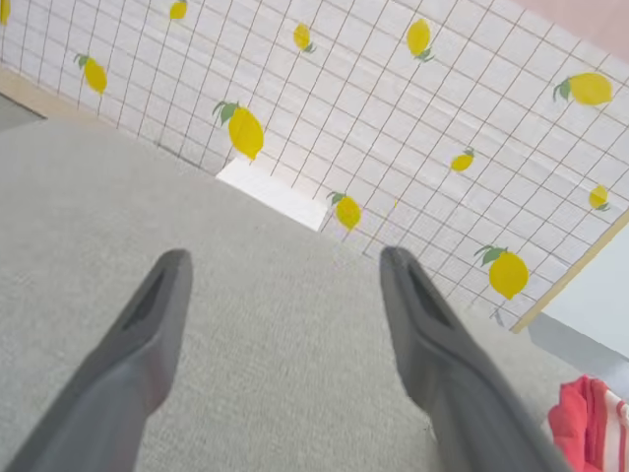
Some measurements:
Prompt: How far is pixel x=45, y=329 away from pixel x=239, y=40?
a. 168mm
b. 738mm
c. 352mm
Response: b

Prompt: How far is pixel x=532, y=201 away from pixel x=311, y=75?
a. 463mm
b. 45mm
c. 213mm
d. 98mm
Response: a

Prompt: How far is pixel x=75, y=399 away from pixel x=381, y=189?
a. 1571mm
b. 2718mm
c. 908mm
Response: c

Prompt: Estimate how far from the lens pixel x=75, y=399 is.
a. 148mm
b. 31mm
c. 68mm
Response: c

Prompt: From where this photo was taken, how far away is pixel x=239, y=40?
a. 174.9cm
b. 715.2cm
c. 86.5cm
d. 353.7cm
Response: c

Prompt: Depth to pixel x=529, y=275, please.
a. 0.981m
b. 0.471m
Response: a

